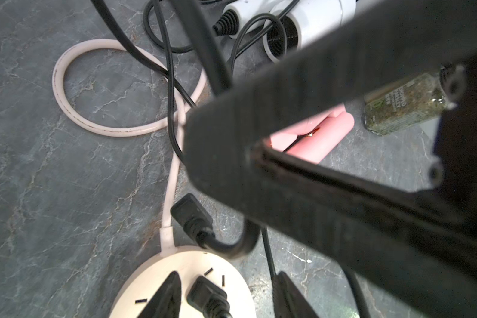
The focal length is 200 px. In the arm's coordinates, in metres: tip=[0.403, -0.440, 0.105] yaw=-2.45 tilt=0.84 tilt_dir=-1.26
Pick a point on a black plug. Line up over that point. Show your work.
Black plug: pixel (207, 295)
Spot straight below the gripper: (195, 260)
Gap right in the picture ≈ 0.005 m
Gap up in the picture ≈ -0.019 m
Picture right, in the arm's axes = (cos(yaw), sin(yaw)) = (cos(-2.45), sin(-2.45)) = (-0.770, -0.638)
Picture up, in the arm's axes = (-sin(yaw), cos(yaw)) = (0.638, -0.770)
Move = gap right · picture right + gap up · picture up = 0.005 · (-0.770, -0.638) + (-0.019) · (0.638, -0.770) = (-0.016, 0.011) m
New position = tip + move = (0.403, -0.440) + (-0.016, 0.011) = (0.387, -0.429) m
Distance to move = √((-0.016)² + 0.011²) = 0.019 m
Lined up already (within 0.02 m)? 0.019 < 0.02, so yes
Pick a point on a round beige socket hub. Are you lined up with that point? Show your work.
Round beige socket hub: pixel (148, 284)
Spot straight below the gripper: (195, 260)
Gap right in the picture ≈ -0.033 m
Gap up in the picture ≈ -0.013 m
Picture right, in the arm's axes = (cos(yaw), sin(yaw)) = (cos(-2.45), sin(-2.45)) = (-0.770, -0.638)
Picture up, in the arm's axes = (-sin(yaw), cos(yaw)) = (0.638, -0.770)
Move = gap right · picture right + gap up · picture up = -0.033 · (-0.770, -0.638) + (-0.013) · (0.638, -0.770) = (0.017, 0.031) m
New position = tip + move = (0.403, -0.440) + (0.017, 0.031) = (0.420, -0.409) m
Distance to move = √(0.017² + 0.031²) = 0.035 m
Lined up (within 0.02 m)? 0.035 ≥ 0.02, so no
